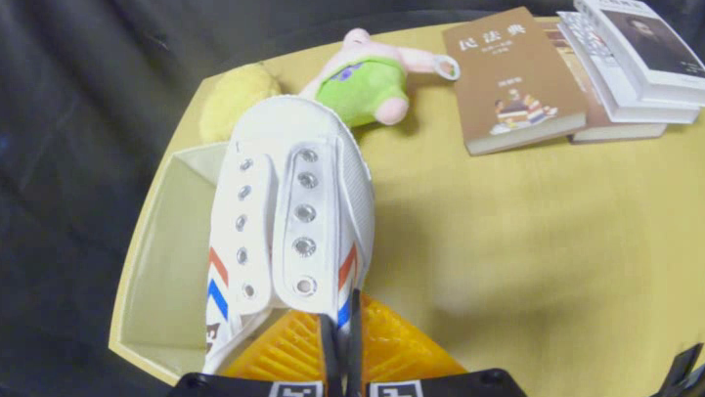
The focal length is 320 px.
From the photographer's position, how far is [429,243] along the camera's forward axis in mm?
386

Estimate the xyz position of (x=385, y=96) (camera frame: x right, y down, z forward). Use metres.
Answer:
(0.044, -0.151, 0.394)

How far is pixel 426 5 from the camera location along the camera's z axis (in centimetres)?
60.8

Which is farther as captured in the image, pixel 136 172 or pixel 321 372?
pixel 136 172

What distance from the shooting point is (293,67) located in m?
0.620

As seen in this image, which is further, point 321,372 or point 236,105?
point 236,105

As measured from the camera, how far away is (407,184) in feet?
1.400

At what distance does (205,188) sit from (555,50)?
537mm

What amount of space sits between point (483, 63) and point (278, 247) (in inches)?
17.36

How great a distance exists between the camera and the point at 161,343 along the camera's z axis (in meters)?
0.296

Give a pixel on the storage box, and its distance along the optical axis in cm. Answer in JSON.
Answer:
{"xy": [168, 268], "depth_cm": 33.0}

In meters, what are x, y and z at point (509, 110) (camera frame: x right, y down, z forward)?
(0.200, -0.123, 0.357)

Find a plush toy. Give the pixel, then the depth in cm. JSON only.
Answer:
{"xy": [367, 83], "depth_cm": 39.7}

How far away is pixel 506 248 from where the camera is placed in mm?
350

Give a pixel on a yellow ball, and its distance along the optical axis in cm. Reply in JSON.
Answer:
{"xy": [235, 99], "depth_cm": 49.3}

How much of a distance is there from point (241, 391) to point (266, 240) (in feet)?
0.247

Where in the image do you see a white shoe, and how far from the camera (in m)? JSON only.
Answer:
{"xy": [290, 210], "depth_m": 0.136}

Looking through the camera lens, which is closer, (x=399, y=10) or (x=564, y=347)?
(x=564, y=347)

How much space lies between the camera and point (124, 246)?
71.6 centimetres

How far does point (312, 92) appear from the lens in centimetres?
45.8

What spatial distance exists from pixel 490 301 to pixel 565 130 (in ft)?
0.834

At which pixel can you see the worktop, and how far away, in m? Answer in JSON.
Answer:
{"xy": [574, 249], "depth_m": 0.315}
